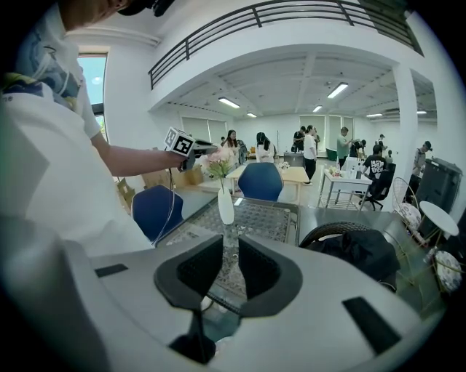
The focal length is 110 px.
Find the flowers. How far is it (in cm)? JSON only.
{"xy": [218, 166], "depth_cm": 48.2}
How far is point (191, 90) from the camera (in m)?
2.353
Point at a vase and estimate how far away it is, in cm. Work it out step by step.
Location: (225, 205)
Edges: (222, 184), (229, 225)
Size in the image = √((229 − 222)² + (225 − 184)²) = 42 px
Actual size ≈ 22.2 cm
Depth = focal length × actual size ÷ size in the image = 110 × 22.2 ÷ 42 = 58.1 cm
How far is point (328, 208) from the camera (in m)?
1.456
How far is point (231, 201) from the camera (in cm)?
55.0
